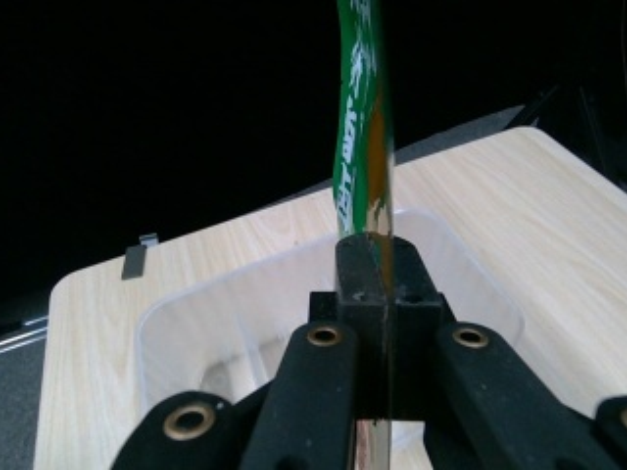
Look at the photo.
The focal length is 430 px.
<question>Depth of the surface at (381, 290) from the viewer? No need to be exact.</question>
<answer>8 centimeters</answer>
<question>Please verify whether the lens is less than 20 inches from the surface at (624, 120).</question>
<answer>No</answer>
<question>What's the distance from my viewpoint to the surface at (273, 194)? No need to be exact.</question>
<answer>107 centimeters</answer>
